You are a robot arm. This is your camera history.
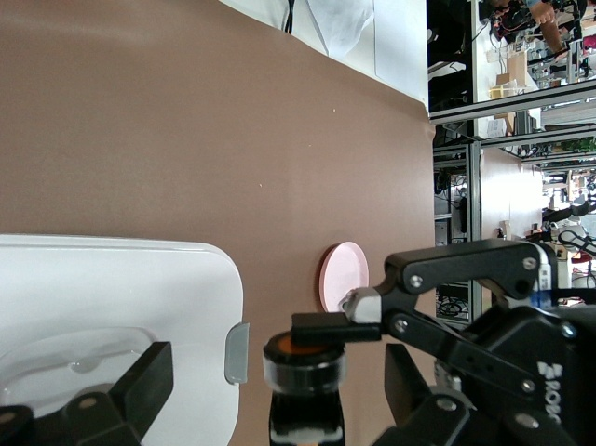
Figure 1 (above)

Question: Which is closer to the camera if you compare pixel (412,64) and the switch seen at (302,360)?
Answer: That's the switch seen at (302,360).

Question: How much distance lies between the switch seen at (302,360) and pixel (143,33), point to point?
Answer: Roughly 480 mm.

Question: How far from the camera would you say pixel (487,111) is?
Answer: The depth is 1152 mm.

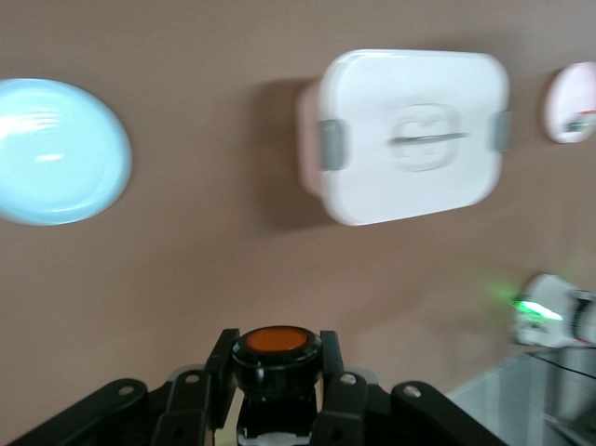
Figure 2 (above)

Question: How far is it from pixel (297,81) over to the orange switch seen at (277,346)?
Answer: It comes to 537 mm.

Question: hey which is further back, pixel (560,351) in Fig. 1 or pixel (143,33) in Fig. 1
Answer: Pixel (143,33) in Fig. 1 is further.

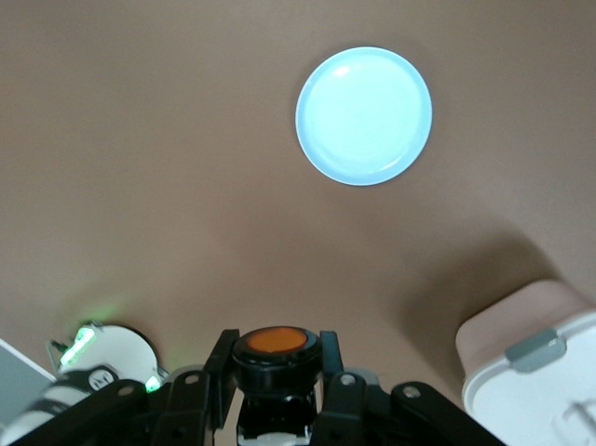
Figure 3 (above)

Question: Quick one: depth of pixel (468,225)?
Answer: Around 550 mm.

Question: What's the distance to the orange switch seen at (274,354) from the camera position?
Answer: 129 mm, roughly.

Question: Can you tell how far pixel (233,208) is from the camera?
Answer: Its depth is about 582 mm.

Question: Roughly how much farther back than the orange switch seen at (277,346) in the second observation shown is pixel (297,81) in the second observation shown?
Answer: Close to 455 mm.

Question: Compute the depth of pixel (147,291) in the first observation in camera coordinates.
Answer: Somewhere near 315 mm.

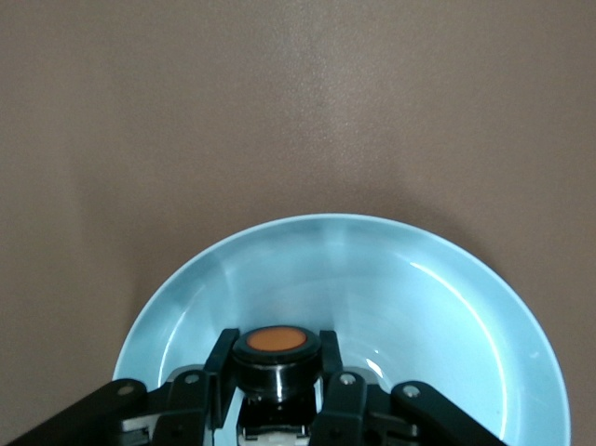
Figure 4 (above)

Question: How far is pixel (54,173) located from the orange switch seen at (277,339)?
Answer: Around 119 mm, point to point.

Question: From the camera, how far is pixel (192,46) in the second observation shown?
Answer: I'd say 517 mm.

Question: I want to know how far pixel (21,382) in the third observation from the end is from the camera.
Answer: Estimated at 533 mm.

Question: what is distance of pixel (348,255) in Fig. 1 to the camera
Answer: I'd estimate 821 mm.

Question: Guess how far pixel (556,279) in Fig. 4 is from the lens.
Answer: It's 154 mm away.

